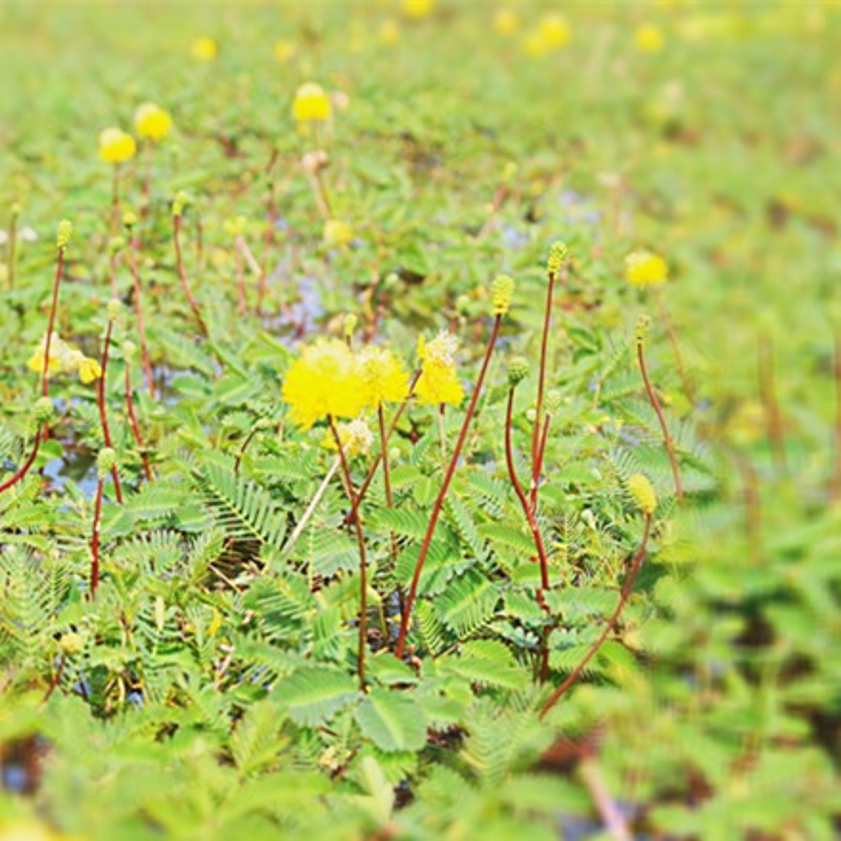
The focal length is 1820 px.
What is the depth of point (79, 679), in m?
0.656
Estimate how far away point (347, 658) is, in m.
0.627
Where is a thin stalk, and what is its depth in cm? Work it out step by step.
Location: (445, 489)
Edge pixels: (395, 654), (499, 317)
Size in pixels = √((499 - 395)² + (654 - 317)²) = 353 px
Actual size ≈ 12.3 cm
Depth = focal length · actual size / size in pixels = 1820 · 12.3 / 353 = 63.4 cm
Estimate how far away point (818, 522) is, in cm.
56.4
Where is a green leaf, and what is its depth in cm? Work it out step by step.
Location: (315, 694)
Edge pixels: (272, 700), (357, 688)
Size in pixels = √((357 - 272)² + (700 - 688)²) = 86 px
Actual size ≈ 2.8 cm
Depth = focal length · actual size / size in pixels = 1820 · 2.8 / 86 = 59.3 cm
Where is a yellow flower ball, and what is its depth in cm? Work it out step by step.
Location: (324, 384)
Edge pixels: (297, 424), (347, 347)
Size in pixels = √((347 - 297)² + (424 - 347)²) = 92 px
Actual size ≈ 3.2 cm
Depth = focal length · actual size / size in pixels = 1820 · 3.2 / 92 = 63.3 cm
